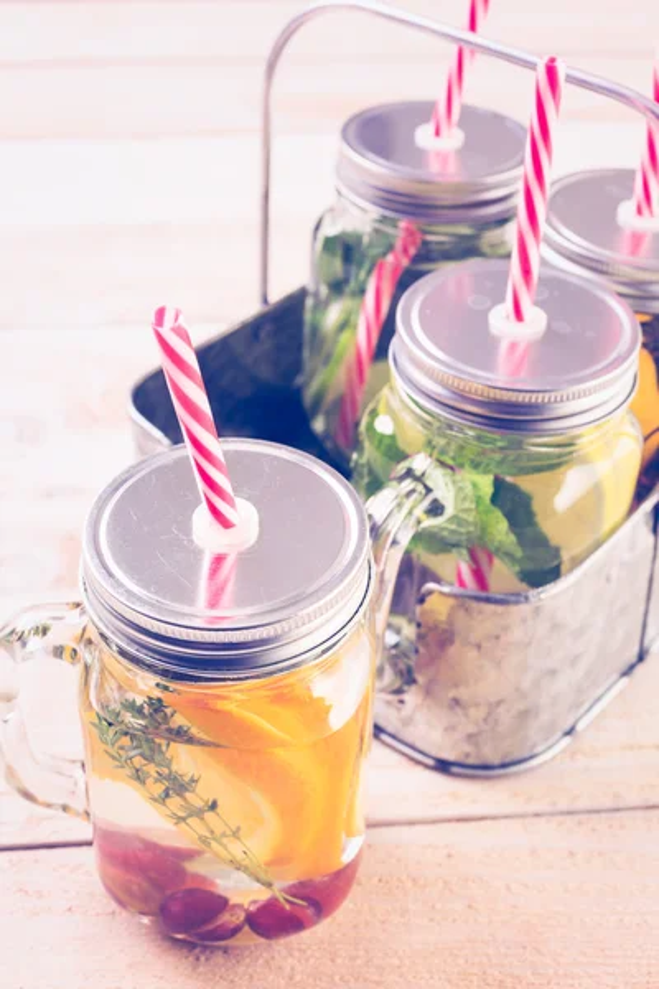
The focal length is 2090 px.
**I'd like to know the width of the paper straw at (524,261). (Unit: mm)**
7 millimetres

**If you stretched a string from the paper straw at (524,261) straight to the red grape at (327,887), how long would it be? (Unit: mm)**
179 millimetres

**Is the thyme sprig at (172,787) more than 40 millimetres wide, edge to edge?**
no

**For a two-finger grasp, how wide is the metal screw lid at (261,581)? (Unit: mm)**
71 millimetres

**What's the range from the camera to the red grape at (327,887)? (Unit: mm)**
566 millimetres

